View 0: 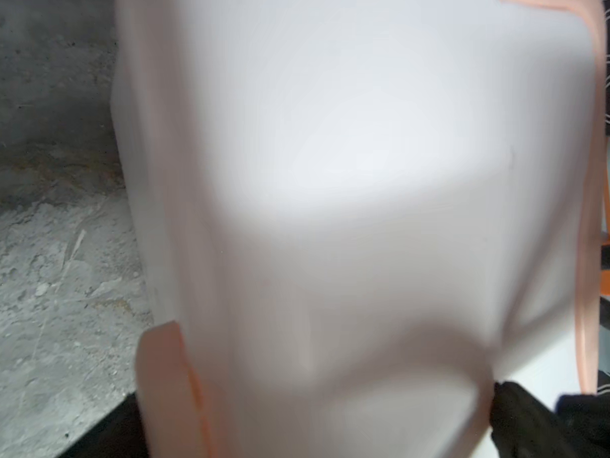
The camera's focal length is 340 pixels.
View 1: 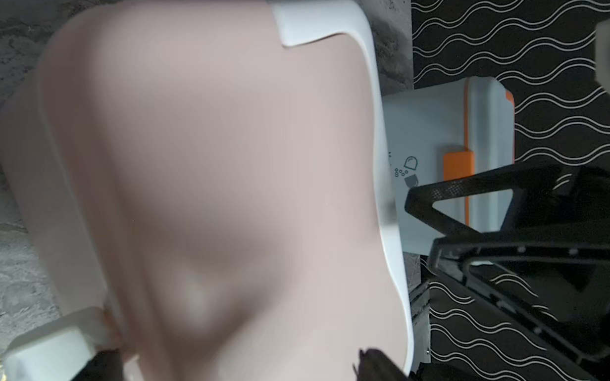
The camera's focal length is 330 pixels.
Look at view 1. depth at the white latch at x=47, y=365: 3.7 in.
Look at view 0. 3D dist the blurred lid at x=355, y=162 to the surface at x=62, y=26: 7.6 in.
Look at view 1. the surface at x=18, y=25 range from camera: 6.4 in.
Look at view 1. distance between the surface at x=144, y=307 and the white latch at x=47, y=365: 1.7 in.
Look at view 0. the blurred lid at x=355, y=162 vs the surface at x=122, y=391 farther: The surface at x=122, y=391.
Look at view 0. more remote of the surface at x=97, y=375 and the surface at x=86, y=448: The surface at x=97, y=375.
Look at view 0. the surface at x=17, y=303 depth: 6.6 in.
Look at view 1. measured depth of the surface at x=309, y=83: 5.2 in.
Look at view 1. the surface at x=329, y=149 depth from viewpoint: 5.7 in.
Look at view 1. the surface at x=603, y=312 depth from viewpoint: 6.6 in.
